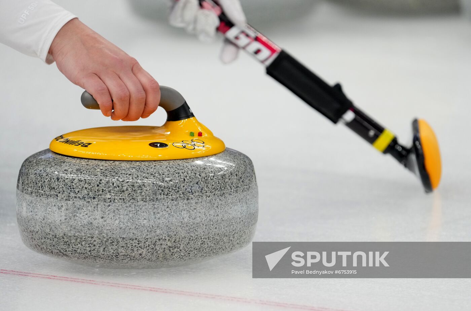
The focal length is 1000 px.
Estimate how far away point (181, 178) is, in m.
1.164
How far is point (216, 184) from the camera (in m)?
1.186
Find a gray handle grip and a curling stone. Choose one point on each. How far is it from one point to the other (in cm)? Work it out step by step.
Gray handle grip: pixel (166, 103), depth ≈ 124.5 cm
Curling stone: pixel (139, 194), depth ≈ 114.7 cm
Gap across the image ≈ 11.2 cm
Depth gap = 124.5 − 114.7 = 9.8 cm
Total distance = √(gap across the image² + depth gap²) = √(11.2² + 9.8²) = 14.9 cm
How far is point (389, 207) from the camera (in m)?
1.639
